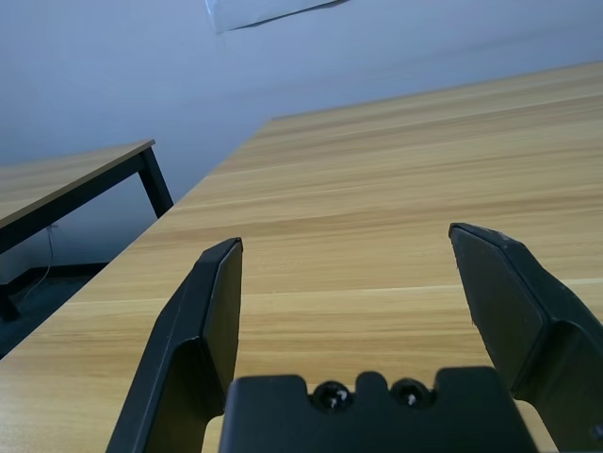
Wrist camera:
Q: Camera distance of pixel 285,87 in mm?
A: approximately 1166 mm
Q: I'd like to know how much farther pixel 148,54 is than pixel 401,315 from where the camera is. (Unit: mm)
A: approximately 1001 mm
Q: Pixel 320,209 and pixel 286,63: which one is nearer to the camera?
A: pixel 320,209
